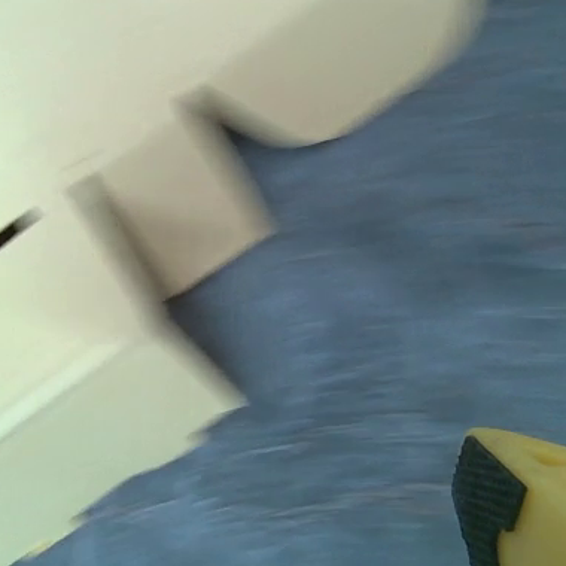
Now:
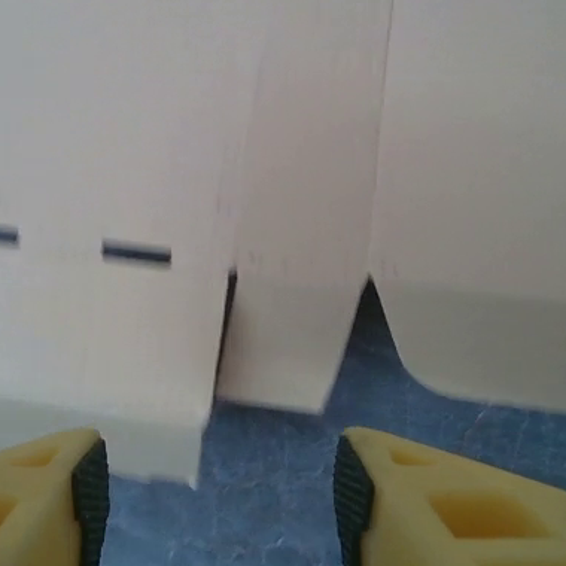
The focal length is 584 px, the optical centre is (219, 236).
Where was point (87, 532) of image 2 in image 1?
on the gripper
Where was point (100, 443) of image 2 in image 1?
on the gripper
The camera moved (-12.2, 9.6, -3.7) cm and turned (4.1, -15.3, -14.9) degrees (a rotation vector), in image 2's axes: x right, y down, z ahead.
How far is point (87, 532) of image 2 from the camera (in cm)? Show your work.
Same point in image 1: it moves with the camera, so can't triangulate
Estimated depth ≈ 8.8 cm
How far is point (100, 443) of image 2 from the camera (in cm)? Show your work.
Same point in image 1: it moves with the camera, so can't triangulate
Estimated depth ≈ 9.4 cm
